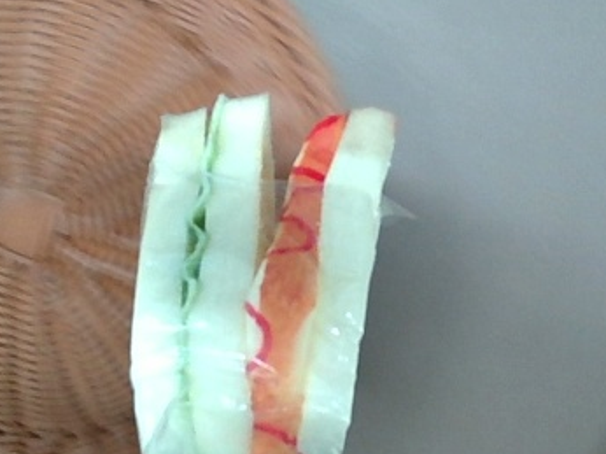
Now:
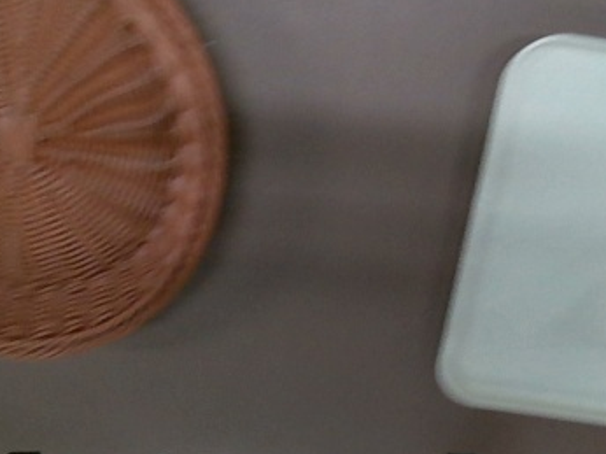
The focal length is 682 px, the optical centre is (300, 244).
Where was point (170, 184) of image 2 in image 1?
hidden
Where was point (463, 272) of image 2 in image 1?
out of view
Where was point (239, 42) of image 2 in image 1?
hidden
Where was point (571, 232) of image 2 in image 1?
out of view
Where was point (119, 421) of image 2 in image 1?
out of view
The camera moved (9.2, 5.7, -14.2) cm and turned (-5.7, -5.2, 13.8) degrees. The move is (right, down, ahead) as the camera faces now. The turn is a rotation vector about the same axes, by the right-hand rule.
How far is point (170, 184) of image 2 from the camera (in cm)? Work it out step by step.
Same point in image 1: hidden, so can't triangulate
Depth by eye ≈ 45.8 cm
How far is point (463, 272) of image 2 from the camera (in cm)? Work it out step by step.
Same point in image 1: out of view, so can't triangulate
Depth by eye ≈ 48.1 cm
